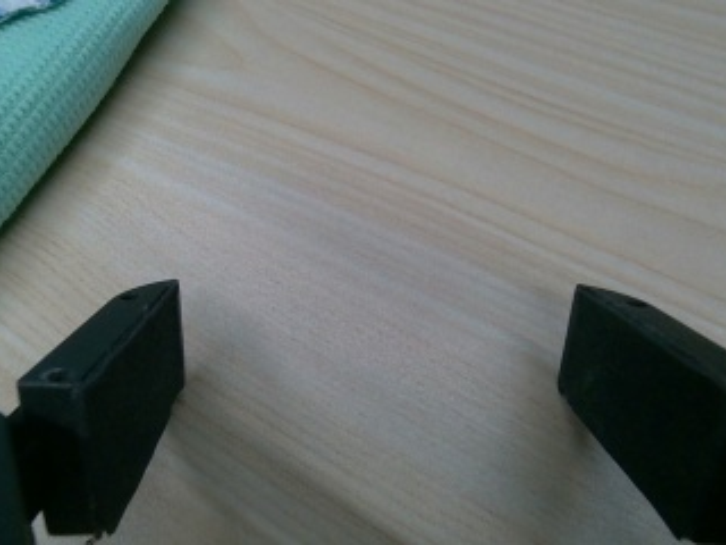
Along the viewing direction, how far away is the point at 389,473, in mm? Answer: 95mm
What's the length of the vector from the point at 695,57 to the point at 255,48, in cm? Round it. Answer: 14cm
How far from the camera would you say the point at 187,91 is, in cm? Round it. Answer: 14cm
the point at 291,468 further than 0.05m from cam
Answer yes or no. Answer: Yes
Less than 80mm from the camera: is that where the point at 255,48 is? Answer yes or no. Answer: No
